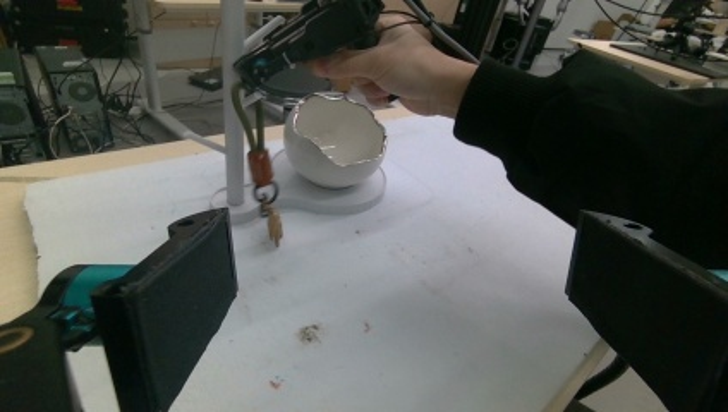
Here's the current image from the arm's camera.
- So how far away from us is the white stand at pixel x=229, y=110 in this picture? No need to be exact. Write numbers in words.
- Thirty-seven centimetres.
- What distance is pixel x=303, y=81 from the camera at? No need to be exact. Write numbers in words.
- One hundred forty-four centimetres.
- Find the depth of the egg-shaped bowl at pixel x=335, y=143. No need to be exact. Write numbers in words.
- Fifty-three centimetres.
- How far into the scene is the keychain charm at pixel x=275, y=225, counting from the camera? No need to be exact. Write numbers in words.
- Forty-one centimetres.
- Along the viewing direction, how far away is pixel x=665, y=153? No need to be exact. Write numbers in words.
- Twenty-seven centimetres.
